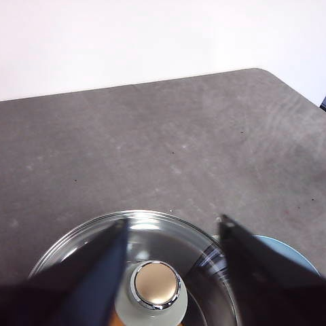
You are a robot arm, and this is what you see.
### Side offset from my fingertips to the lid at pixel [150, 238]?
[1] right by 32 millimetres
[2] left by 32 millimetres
[2] left by 32 millimetres

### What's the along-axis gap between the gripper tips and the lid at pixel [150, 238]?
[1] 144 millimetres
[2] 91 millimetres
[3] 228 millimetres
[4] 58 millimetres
[3] 228 millimetres

